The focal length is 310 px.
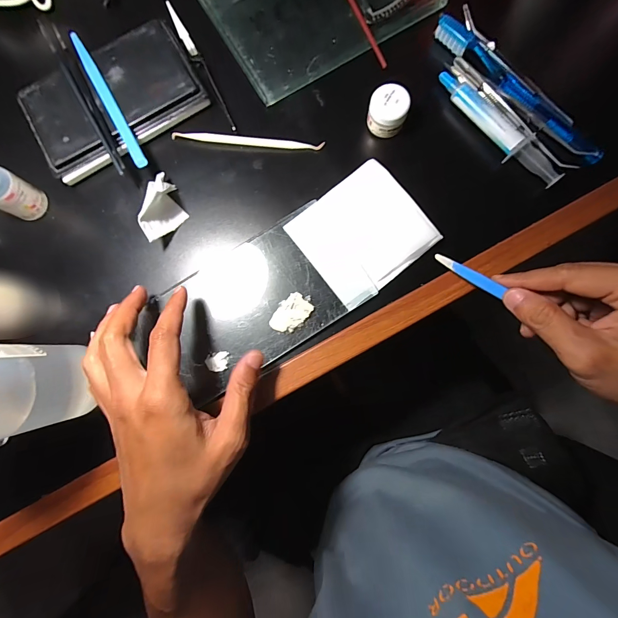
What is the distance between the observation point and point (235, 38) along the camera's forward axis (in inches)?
11.72

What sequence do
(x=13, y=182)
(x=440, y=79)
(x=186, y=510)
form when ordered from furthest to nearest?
1. (x=440, y=79)
2. (x=13, y=182)
3. (x=186, y=510)

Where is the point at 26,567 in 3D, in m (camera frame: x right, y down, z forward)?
(-1.025, 0.940, 1.131)

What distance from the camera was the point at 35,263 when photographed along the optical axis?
0.288m

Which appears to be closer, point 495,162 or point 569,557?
point 569,557

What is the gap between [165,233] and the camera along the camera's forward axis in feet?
0.899

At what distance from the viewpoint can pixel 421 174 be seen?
1.029 ft

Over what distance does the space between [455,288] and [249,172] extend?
0.212 meters

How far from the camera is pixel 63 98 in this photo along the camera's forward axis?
279 mm

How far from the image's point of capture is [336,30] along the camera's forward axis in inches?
11.51

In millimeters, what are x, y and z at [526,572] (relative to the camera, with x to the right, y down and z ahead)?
(144, 175, 207)

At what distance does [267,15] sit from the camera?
299 millimetres

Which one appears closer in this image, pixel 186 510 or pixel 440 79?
pixel 186 510

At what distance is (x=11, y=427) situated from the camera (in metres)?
0.190

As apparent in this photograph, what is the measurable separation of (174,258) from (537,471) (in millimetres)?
474

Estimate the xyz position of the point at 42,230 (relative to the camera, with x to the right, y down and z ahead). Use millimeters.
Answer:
(-251, -74, 293)

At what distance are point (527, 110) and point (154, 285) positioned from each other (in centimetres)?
36.9

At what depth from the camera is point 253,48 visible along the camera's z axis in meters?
0.296

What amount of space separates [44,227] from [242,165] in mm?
195

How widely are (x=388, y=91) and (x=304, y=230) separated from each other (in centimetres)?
13.4

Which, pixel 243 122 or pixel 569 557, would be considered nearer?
pixel 569 557

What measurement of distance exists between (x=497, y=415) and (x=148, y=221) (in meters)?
0.503

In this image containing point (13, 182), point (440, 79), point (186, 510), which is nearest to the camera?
point (186, 510)
